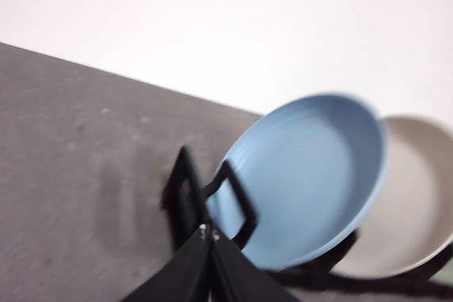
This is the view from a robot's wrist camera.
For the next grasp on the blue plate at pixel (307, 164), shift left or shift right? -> Right, as far as I can tell.
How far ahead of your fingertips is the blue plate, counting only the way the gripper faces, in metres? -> Estimated 0.251 m.
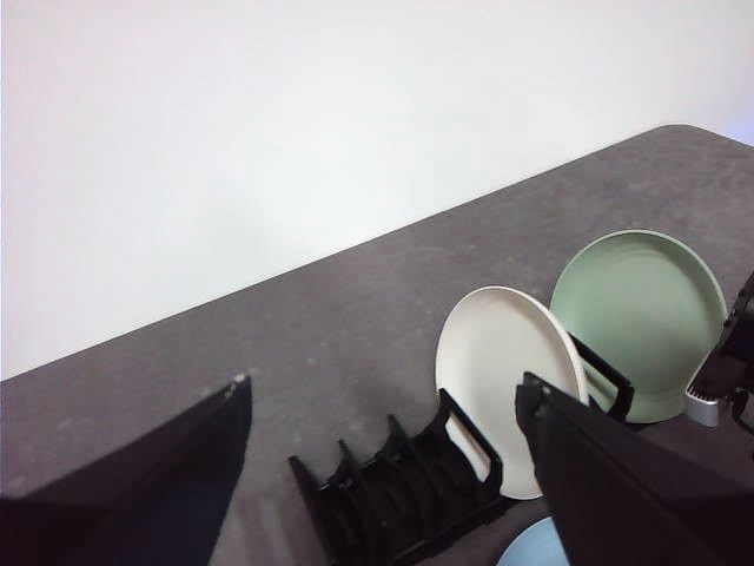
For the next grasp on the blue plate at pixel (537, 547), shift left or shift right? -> Right, as far as I can tell.
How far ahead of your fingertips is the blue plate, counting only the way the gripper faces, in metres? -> Estimated 0.259 m.
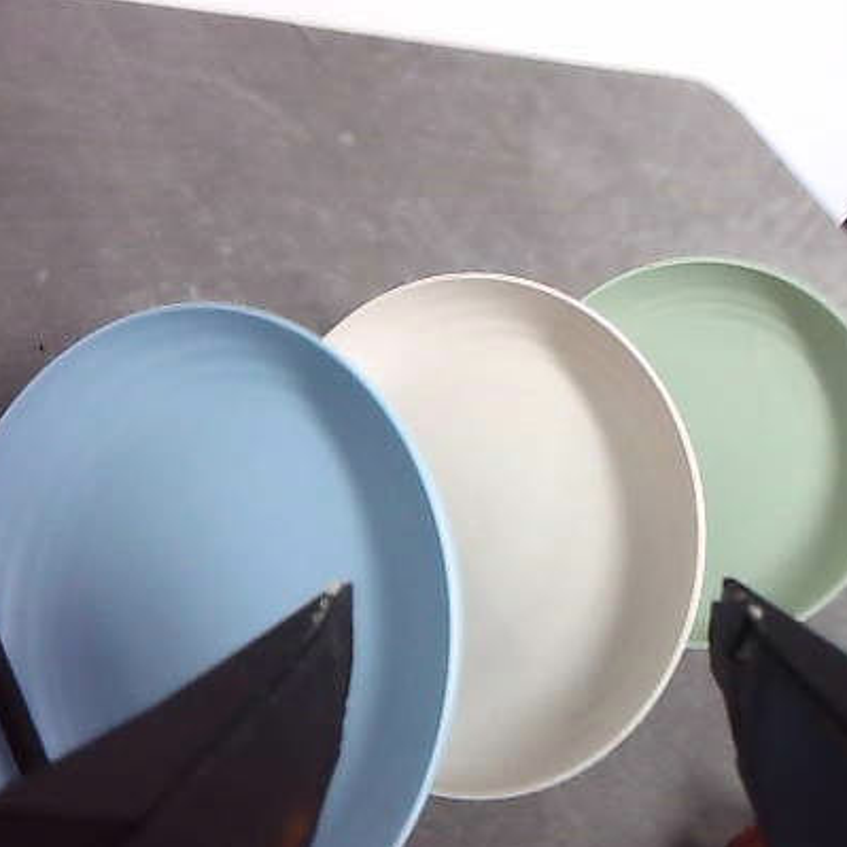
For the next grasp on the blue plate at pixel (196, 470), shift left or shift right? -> Left, as far as I can tell.
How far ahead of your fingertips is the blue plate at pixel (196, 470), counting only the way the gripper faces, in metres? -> Estimated 0.187 m.
